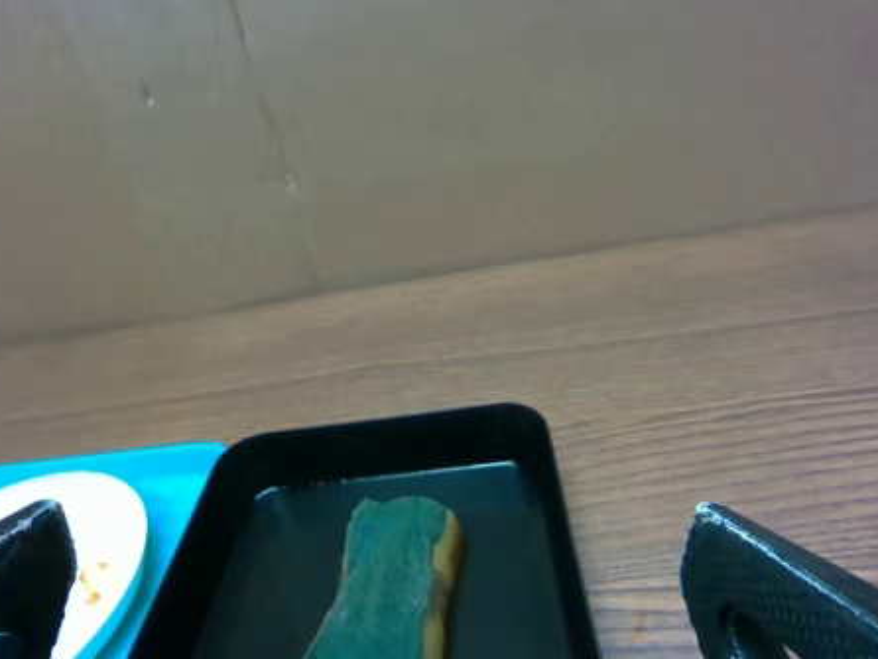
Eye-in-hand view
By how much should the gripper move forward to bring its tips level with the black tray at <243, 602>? Estimated 153 mm.
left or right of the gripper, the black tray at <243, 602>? From what I can see, left.
